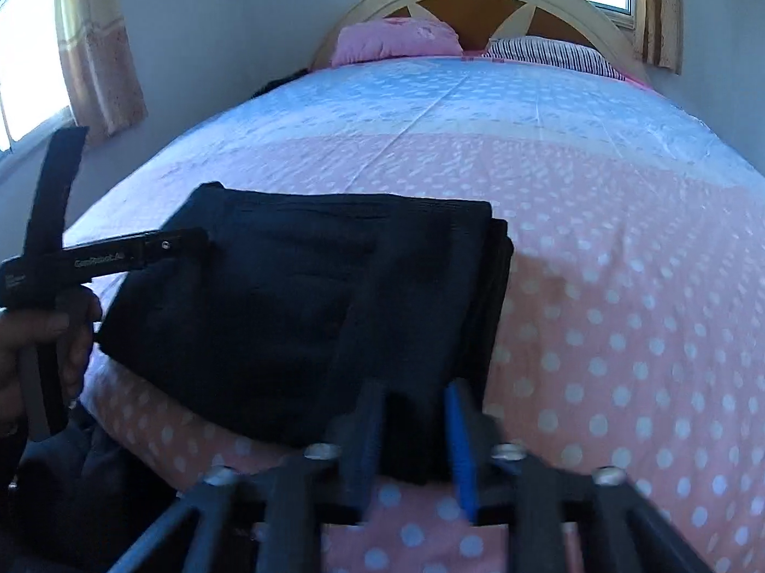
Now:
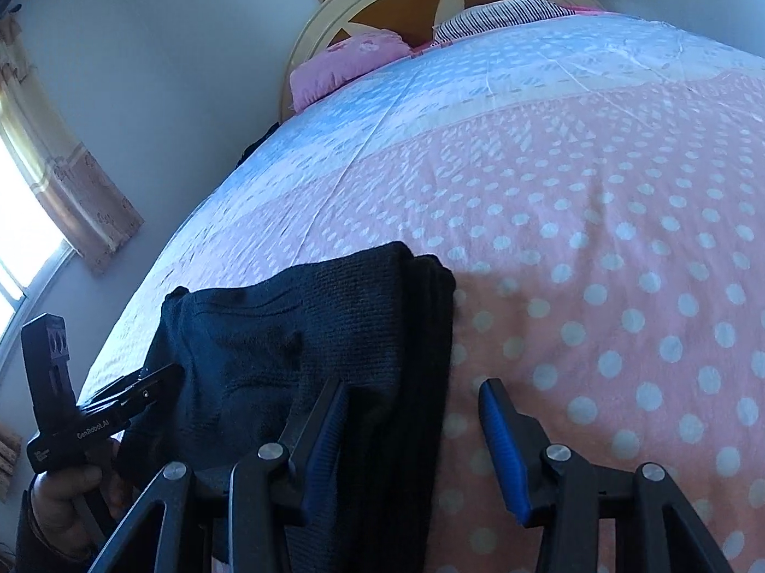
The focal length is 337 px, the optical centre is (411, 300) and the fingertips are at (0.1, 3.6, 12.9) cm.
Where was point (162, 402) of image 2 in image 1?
[179, 265]
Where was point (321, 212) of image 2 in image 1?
[370, 165]
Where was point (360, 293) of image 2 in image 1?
[450, 227]
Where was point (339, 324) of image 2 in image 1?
[420, 245]
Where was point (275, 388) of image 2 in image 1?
[334, 280]
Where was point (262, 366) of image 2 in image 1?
[324, 261]
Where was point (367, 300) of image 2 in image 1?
[455, 234]
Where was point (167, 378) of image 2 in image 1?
[193, 242]
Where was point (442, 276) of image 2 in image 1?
[508, 243]
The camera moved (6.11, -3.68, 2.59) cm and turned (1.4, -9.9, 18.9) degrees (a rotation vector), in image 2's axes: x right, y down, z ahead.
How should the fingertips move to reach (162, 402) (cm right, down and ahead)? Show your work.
In image 1: (179, 265)
Lens distortion: too large to triangulate
Depth by eye ≈ 18.9 cm
Right of the camera ≈ -18.4 cm
Down from the camera ≈ 7.6 cm
Offset = (right, down, depth) − fingertips = (-18.4, 7.6, 18.9) − (0.1, 3.6, 12.9) = (-18.5, 4.0, 6.0) cm
Would the fingertips close on that exact spot? no
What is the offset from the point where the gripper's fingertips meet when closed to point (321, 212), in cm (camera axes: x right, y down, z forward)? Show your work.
In image 1: (370, 165)
Lens distortion: small
With the camera's turn undone = (370, 165) rotated by (-1.4, 9.9, -18.9) degrees = (388, 187)
Shift in x = 388 − 321 = 67 px
Pixels from centre = 388 − 411 = -23 px
Depth = (focal length × move right − pixels from centre × move ahead) ÷ shift = (337 × 6.11 − (-23) × 2.59) ÷ 67 = (2059.07 − (-59.57)) ÷ 67 = 2118.64 ÷ 67 = 31.6 cm
Right of the camera ≈ -8.9 cm
Down from the camera ≈ -8.8 cm
Offset = (right, down, depth) − fingertips = (-8.9, -8.8, 31.6) − (0.1, 3.6, 12.9) = (-9.0, -12.4, 18.7) cm
Would the fingertips close on that exact spot? no
